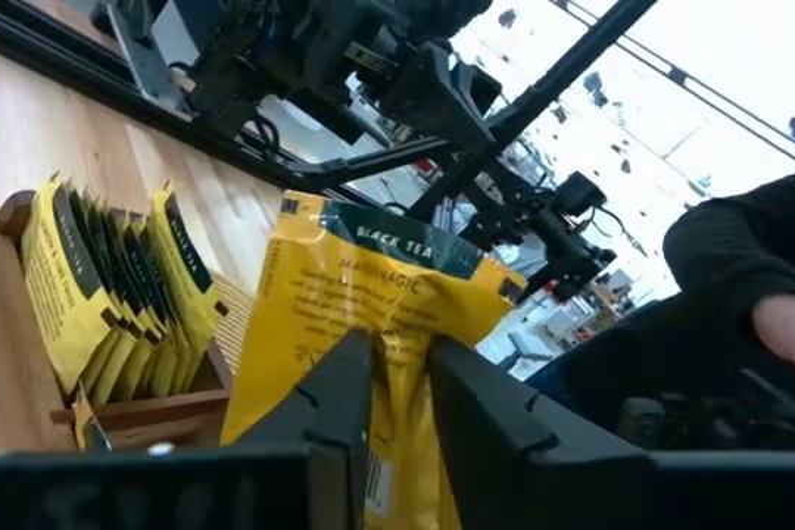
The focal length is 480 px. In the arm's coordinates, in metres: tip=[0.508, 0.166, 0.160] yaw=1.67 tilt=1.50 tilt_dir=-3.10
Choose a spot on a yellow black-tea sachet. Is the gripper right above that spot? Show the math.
Yellow black-tea sachet: at (374, 318)
Where the gripper would land: (407, 352)
Gap right in the image ≈ -0.012 m
Gap up in the image ≈ -0.003 m
Image right, in the arm's axes = (cos(yaw), sin(yaw)) = (cos(1.67), sin(1.67)) = (-0.099, 0.995)
Image up, in the arm's axes = (-sin(yaw), cos(yaw)) = (-0.995, -0.099)
Move = gap right * image right + gap up * image up = -0.012 * (-0.099, 0.995) + (-0.003) * (-0.995, -0.099) = (0.004, -0.012) m
Goal = tip + move = (0.508, 0.166) + (0.004, -0.012) = (0.512, 0.154) m
Length of the move = sqrt(0.004^2 + (-0.012)^2) = 0.013 m
Lined up (within 0.02 m)? 0.013 < 0.02, so yes
